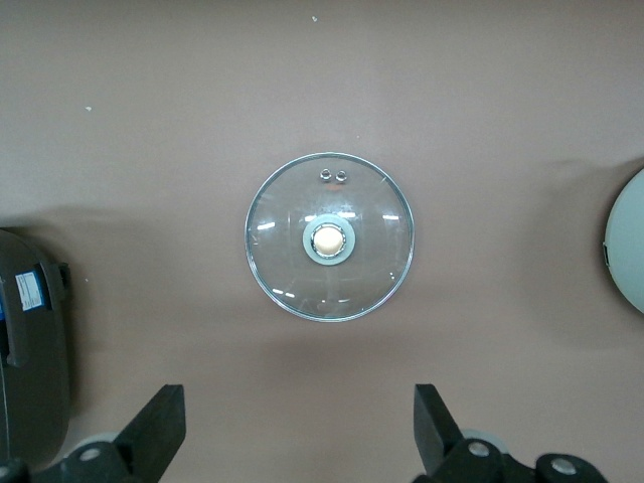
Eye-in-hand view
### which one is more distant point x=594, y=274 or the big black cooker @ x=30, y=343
point x=594, y=274

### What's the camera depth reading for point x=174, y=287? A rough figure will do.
57 cm

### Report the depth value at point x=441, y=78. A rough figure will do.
53 cm

